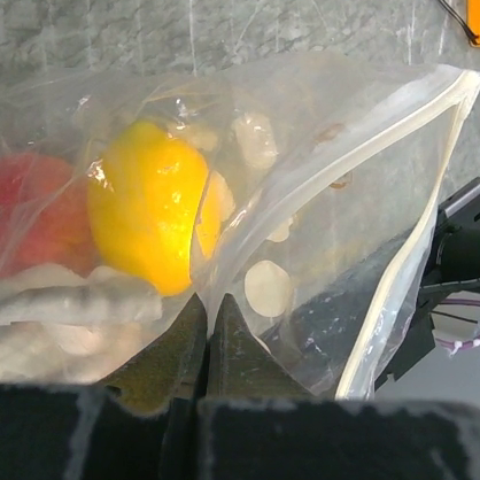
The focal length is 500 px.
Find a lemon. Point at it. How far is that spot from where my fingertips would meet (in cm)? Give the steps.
Where the fingertips would meet: at (217, 301), depth ~ 14.9 cm
Lemon: at (148, 173), depth ~ 21.7 cm
Forward = object depth - fingertip depth = 21.7 - 14.9 = 6.8 cm
Right of the fingertips ~ -3.3 cm
Down from the fingertips ~ -4.8 cm
Distance = sqrt(forward**2 + right**2 + down**2) = sqrt(6.8**2 + (-3.3)**2 + (-4.8)**2) = 9.0 cm
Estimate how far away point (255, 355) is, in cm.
9.4
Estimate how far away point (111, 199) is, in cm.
21.9
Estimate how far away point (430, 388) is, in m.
0.523
